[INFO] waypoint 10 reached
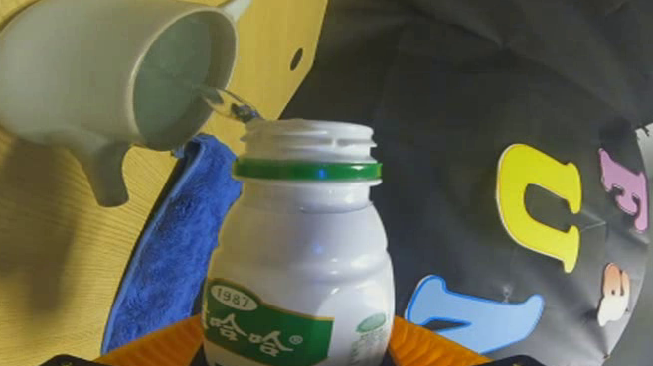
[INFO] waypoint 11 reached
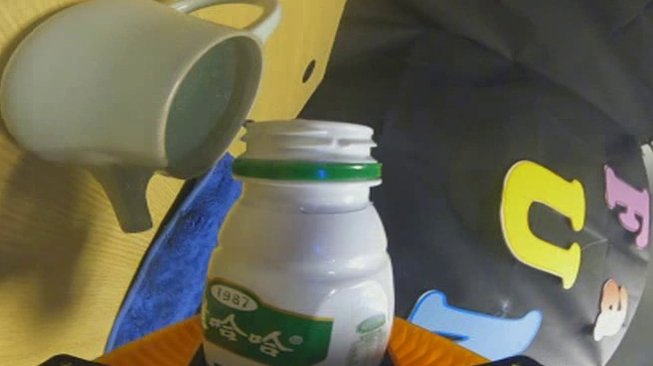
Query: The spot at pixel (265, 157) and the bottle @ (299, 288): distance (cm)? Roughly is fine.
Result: The 3D distance between the spot at pixel (265, 157) and the bottle @ (299, 288) comes to 4 cm.
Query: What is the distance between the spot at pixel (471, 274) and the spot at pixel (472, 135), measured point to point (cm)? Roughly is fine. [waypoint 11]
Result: The spot at pixel (472, 135) lies at a distance from the spot at pixel (471, 274) of about 36 cm.
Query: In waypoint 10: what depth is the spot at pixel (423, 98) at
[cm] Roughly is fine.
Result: The distance between the lens and the spot at pixel (423, 98) is 65 cm.
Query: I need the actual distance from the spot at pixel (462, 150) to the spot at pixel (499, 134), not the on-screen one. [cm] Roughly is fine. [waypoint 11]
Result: Straight-line distance, the spot at pixel (462, 150) to the spot at pixel (499, 134): 13 cm.
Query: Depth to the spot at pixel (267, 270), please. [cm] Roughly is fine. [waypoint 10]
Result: The depth of the spot at pixel (267, 270) is 7 cm.
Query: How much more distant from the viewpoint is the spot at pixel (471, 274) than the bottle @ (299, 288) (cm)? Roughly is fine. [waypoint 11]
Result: The depth gap between the bottle @ (299, 288) and the farther spot at pixel (471, 274) is 45 cm.
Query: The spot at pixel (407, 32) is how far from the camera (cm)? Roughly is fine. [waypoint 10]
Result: The z-distance from the camera to the spot at pixel (407, 32) is 64 cm.
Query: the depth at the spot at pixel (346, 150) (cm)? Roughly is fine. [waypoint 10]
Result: The camera's distance to the spot at pixel (346, 150) comes out to 8 cm.
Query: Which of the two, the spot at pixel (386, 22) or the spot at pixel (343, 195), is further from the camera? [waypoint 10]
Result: Out of the spot at pixel (386, 22) and the spot at pixel (343, 195), the one further from the camera is the spot at pixel (386, 22).
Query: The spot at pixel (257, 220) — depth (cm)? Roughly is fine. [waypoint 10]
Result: The picture puts the spot at pixel (257, 220) at a depth of 8 cm.
